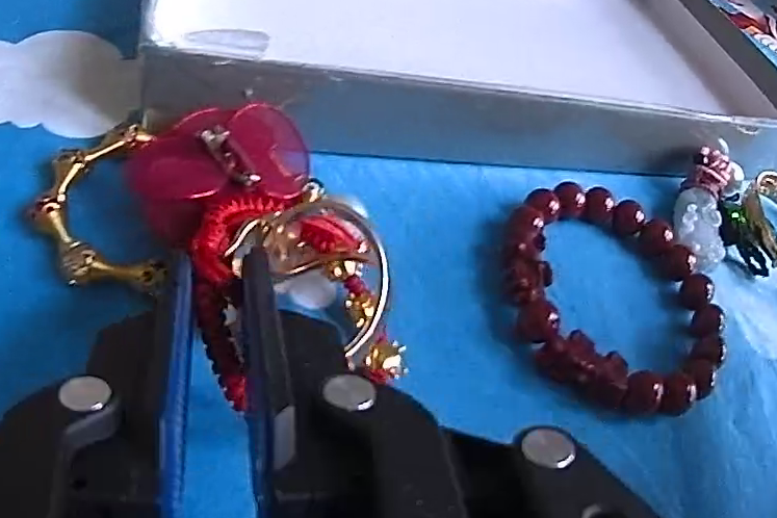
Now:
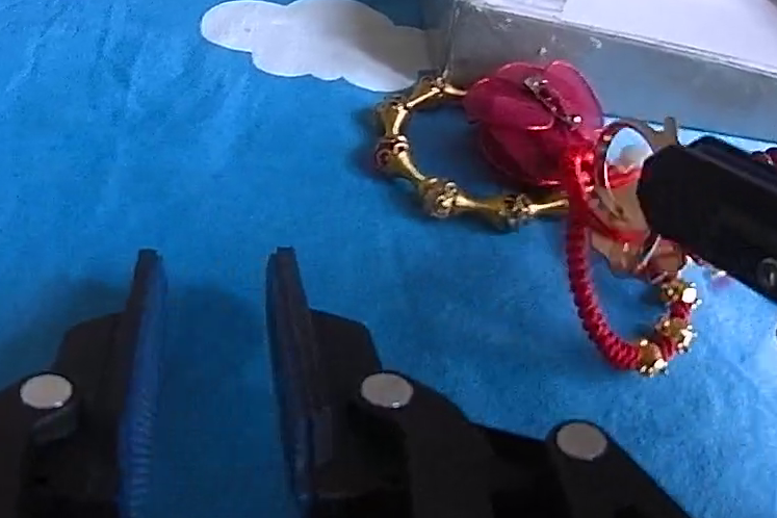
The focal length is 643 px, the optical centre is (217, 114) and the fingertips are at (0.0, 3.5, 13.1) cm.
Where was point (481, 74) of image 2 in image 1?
[170, 122]
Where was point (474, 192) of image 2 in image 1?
[115, 258]
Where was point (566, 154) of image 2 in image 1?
[215, 221]
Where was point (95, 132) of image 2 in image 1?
out of view
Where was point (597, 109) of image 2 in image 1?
[303, 158]
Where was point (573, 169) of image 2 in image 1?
[224, 236]
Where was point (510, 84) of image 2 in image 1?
[184, 139]
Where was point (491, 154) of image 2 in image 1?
[149, 215]
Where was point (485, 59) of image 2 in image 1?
[182, 104]
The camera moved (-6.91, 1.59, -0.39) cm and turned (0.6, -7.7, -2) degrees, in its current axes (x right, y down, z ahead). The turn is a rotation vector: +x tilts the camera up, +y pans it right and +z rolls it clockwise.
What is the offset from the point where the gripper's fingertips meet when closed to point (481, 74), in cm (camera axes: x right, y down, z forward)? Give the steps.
Same point in image 1: (170, 122)
Lens distortion: large, but it mostly cancels out here
With the camera's turn undone = (170, 122) rotated by (-0.6, 7.7, 2) degrees = (256, 129)
Disparity in x = 256 − 481 = -225 px
Pixels from centre = 256 − 217 = 39 px
Depth = (focal length × move right − pixels from centre × move ahead) ÷ disparity = (643 × (-6.91) − 39 × (-0.39)) ÷ (-225) = (-4443.13 − (-15.21)) ÷ (-225) = -4427.92 ÷ (-225) = 19.7 cm
Right of the camera ≈ 8.6 cm
Down from the camera ≈ -1.3 cm
Offset = (right, down, depth) − fingertips = (8.6, -1.3, 19.7) − (0.0, 3.5, 13.1) = (8.6, -4.8, 6.6) cm
Would the fingertips close on that exact spot? no
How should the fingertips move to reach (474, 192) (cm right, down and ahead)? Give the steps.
Same point in image 1: (115, 258)
Lens distortion: large, but it mostly cancels out here
With the camera's turn undone = (115, 258) rotated by (-0.6, 7.7, 2) degrees = (197, 261)
Disparity in x = 197 − 474 = -277 px
Pixels from centre = 197 − 217 = -20 px
Depth = (focal length × move right − pixels from centre × move ahead) ÷ disparity = (643 × (-6.91) − (-20) × (-0.39)) ÷ (-277) = (-4443.13 − 7.8) ÷ (-277) = -4450.93 ÷ (-277) = 16.1 cm
Right of the camera ≈ 6.9 cm
Down from the camera ≈ 2.1 cm
Offset = (right, down, depth) − fingertips = (6.9, 2.1, 16.1) − (0.0, 3.5, 13.1) = (6.9, -1.4, 3.0) cm
Would the fingertips close on that exact spot? no
